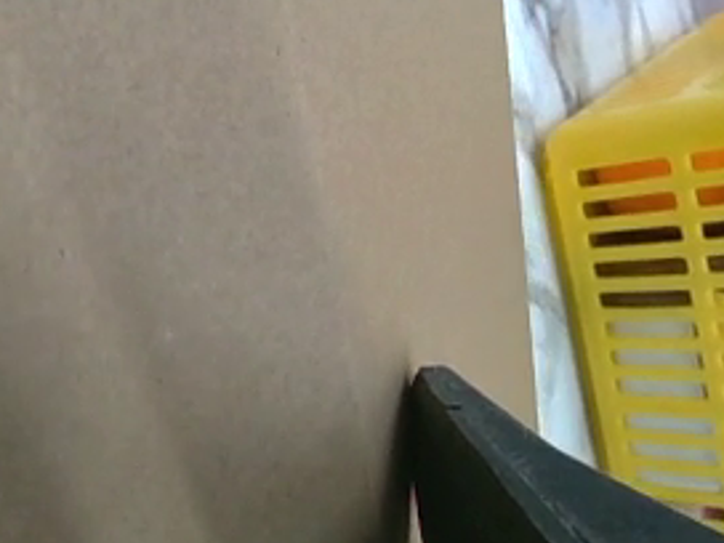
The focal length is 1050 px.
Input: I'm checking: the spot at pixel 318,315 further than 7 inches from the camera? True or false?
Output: False.
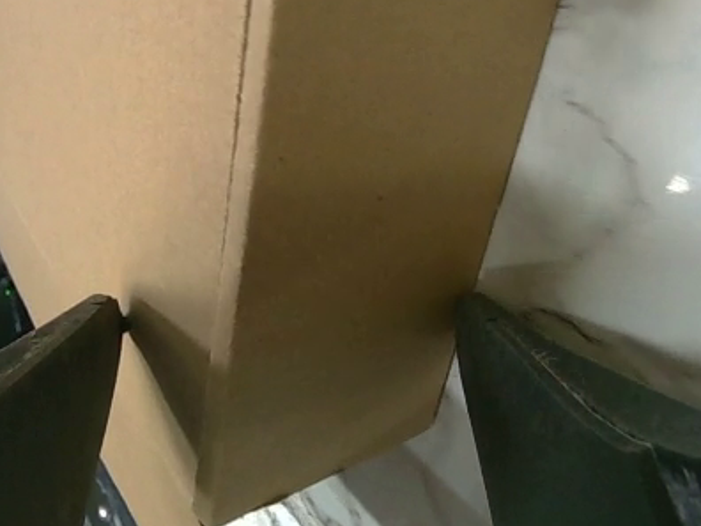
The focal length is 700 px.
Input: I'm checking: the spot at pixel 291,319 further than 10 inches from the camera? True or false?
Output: False.
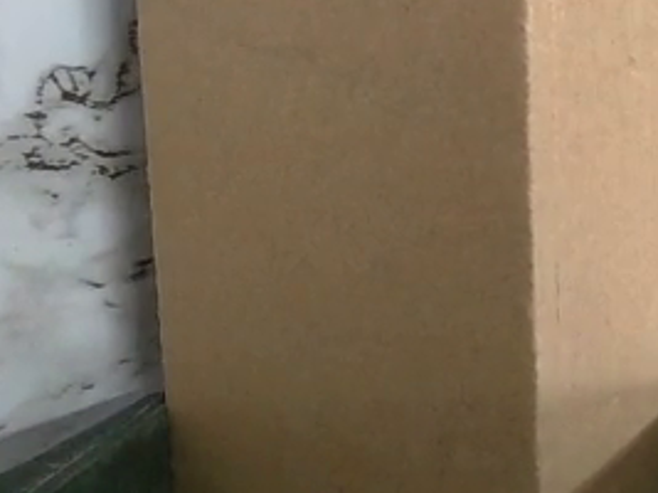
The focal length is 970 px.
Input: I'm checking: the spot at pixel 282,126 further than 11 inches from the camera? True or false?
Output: False.
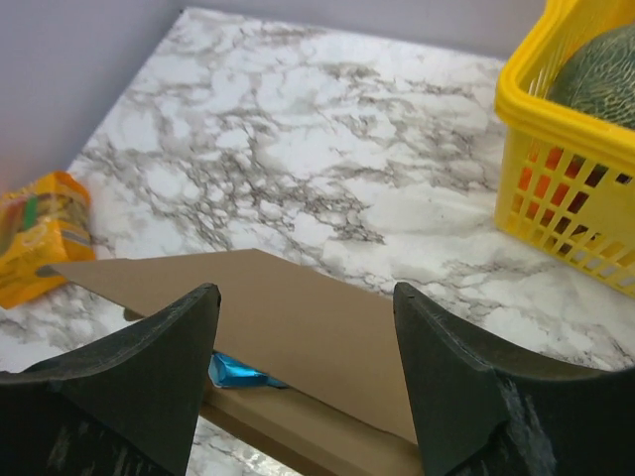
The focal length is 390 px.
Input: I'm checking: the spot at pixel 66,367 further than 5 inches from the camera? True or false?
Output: False.
